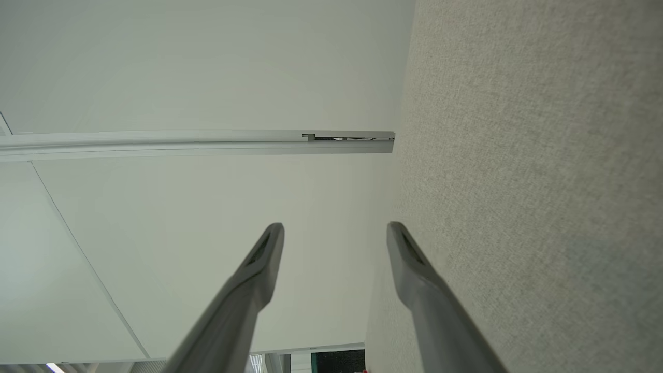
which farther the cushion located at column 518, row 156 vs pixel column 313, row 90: pixel column 313, row 90
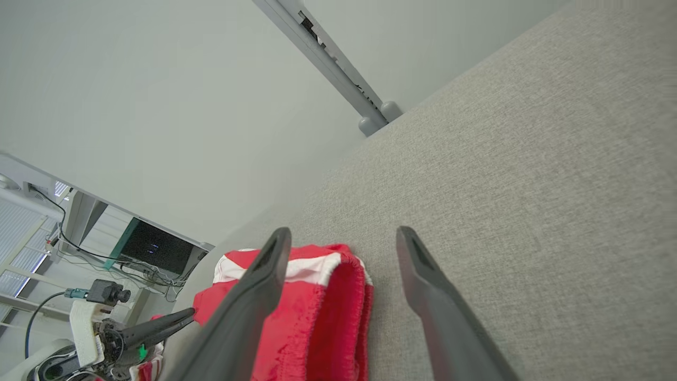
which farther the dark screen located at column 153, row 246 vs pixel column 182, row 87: dark screen located at column 153, row 246
